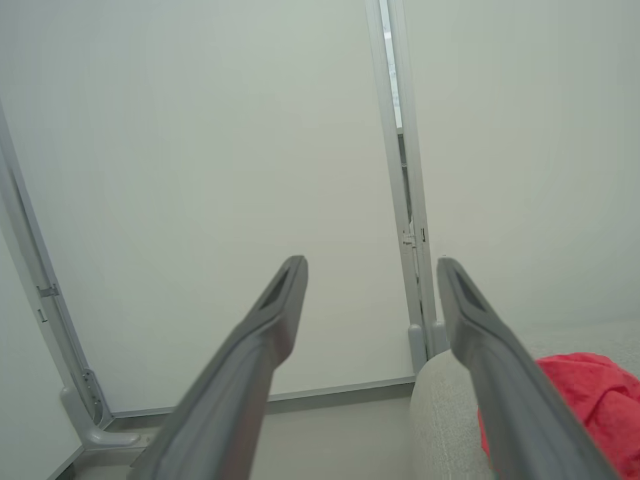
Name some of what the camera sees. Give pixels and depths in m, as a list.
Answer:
- wall posts [21,234]: 0.884 m

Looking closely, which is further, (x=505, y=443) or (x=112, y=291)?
(x=112, y=291)

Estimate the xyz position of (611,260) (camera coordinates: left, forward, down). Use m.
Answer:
(-0.743, 0.742, 0.053)

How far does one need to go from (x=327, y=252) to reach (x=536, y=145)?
57.9 cm

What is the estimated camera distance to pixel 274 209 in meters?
0.853

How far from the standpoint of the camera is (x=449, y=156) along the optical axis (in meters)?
0.762

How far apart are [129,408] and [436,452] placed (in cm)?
100.2

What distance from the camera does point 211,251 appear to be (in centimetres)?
89.8

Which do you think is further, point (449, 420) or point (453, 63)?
point (453, 63)

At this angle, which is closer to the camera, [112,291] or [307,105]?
[307,105]

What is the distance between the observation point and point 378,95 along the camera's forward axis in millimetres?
762

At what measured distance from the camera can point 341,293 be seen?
0.876 meters

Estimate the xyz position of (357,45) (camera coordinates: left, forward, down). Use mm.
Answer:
(-86, 747, -454)

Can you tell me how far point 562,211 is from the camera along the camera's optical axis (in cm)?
74.0

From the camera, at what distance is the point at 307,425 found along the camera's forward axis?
917 millimetres

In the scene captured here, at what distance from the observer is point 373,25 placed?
28.91 inches

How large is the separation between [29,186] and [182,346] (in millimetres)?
583

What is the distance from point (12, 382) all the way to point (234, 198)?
0.644 metres
